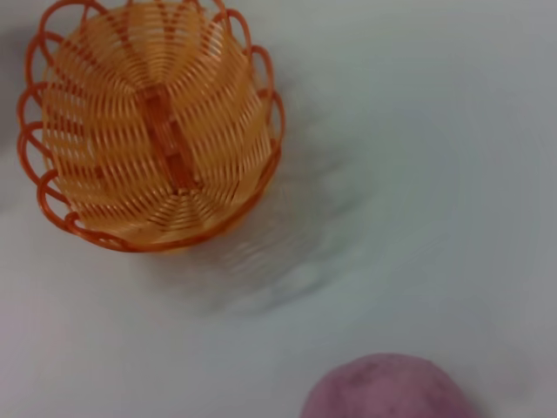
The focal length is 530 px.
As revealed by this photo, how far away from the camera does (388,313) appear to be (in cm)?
24.1

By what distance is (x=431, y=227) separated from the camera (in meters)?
0.260

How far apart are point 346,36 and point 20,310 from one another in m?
0.239

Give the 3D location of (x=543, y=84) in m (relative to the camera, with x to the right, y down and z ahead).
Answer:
(0.144, -0.070, 0.295)

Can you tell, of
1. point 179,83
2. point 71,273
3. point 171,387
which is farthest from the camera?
point 179,83

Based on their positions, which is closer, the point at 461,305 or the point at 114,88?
the point at 461,305

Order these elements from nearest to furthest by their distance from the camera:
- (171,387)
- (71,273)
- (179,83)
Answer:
(171,387) → (71,273) → (179,83)

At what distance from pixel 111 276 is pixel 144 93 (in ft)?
0.358

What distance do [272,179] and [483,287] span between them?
11.7 centimetres

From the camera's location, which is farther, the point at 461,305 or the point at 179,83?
the point at 179,83

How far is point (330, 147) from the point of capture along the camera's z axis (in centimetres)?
28.9

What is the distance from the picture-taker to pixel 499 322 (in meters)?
0.235

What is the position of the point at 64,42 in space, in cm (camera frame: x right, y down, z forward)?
(-12.2, -9.3, 29.6)

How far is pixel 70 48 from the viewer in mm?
298

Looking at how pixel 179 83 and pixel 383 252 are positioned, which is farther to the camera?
pixel 179 83

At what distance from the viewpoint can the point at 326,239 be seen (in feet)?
0.861

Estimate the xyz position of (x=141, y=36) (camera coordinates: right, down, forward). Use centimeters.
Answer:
(-8.4, -10.3, 31.3)

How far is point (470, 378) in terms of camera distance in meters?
0.225

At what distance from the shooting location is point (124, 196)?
270mm

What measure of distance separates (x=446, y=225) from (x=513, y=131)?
0.068 meters

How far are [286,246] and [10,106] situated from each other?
19.9 cm

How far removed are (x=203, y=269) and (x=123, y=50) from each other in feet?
0.476

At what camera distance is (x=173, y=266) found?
0.264 metres
